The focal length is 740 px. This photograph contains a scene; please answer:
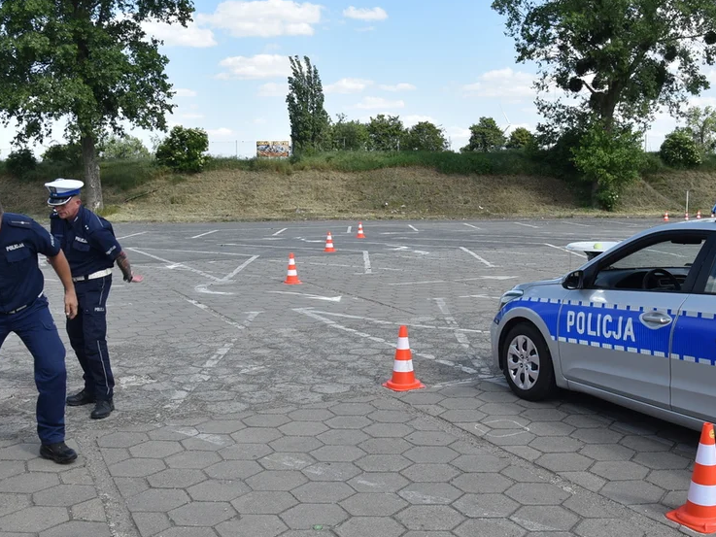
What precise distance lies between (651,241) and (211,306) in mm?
7263

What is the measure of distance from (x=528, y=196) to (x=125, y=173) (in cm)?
2293

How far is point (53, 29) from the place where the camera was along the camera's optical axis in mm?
33945

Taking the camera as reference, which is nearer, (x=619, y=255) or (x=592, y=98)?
(x=619, y=255)

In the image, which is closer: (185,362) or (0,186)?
(185,362)

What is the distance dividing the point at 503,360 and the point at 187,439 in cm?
261

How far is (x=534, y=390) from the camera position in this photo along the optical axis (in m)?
5.75

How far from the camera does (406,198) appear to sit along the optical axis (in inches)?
1639

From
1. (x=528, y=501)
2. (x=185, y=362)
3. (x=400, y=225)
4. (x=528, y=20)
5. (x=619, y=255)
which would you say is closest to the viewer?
(x=528, y=501)

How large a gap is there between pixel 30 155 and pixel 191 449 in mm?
43406

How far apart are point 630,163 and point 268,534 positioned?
128 ft

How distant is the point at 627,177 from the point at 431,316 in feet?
108

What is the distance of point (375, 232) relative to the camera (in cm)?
2628

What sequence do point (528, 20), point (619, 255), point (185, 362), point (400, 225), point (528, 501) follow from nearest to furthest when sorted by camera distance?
point (528, 501)
point (619, 255)
point (185, 362)
point (400, 225)
point (528, 20)

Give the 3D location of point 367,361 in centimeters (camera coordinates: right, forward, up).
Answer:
(10, 734, -93)

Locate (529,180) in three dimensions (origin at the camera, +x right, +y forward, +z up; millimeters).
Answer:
(10351, 43877, 5314)

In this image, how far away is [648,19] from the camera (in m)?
38.1

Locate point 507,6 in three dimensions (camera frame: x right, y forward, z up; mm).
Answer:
(8279, 40555, 14471)

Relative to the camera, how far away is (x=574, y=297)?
5.42 meters

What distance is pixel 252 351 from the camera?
26.1 feet

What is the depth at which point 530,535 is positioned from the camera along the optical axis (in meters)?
3.64

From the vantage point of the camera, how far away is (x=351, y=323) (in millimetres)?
9323

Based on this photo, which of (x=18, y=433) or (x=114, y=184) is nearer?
(x=18, y=433)
